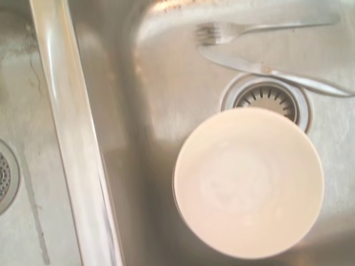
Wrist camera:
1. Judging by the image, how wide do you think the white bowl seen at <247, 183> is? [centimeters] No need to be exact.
15 centimeters.
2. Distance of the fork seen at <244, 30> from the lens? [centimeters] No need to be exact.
45 centimeters.
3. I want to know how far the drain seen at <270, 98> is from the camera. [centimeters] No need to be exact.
45 centimeters.
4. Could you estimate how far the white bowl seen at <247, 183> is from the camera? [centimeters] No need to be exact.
37 centimeters.
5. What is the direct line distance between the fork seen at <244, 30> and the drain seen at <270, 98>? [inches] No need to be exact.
4 inches.
